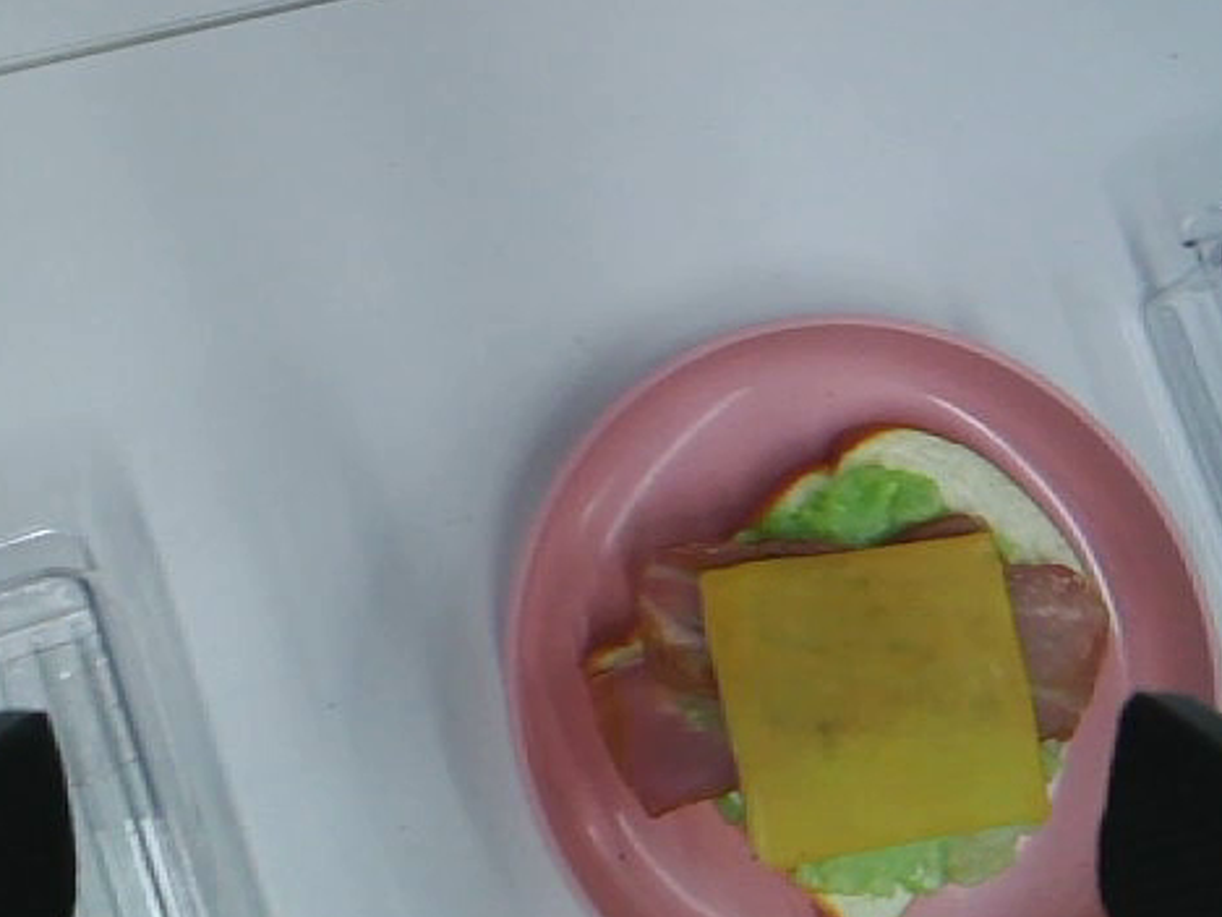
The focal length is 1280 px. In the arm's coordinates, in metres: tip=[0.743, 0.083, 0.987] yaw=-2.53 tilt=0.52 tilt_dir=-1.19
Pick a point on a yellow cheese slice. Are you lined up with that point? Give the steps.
Yellow cheese slice: pixel (868, 667)
Spot straight below the gripper: (452, 687)
Offset right in the image ≈ 0.112 m
Offset up in the image ≈ 0.008 m
Image right, in the arm's axes = (cos(yaw), sin(yaw)) = (cos(-2.53), sin(-2.53)) = (-0.819, -0.574)
Image up, in the arm's axes = (-sin(yaw), cos(yaw)) = (0.574, -0.819)
Move = offset right × image right + offset up × image up = 0.112 × (-0.819, -0.574) + 0.008 × (0.574, -0.819) = (-0.087, -0.071) m
New position = tip + move = (0.743, 0.083) + (-0.087, -0.071) = (0.656, 0.012) m
Distance to move = √((-0.087)² + (-0.071)²) = 0.112 m
Lined up (within 0.02 m)? 0.112 ≥ 0.02, so no
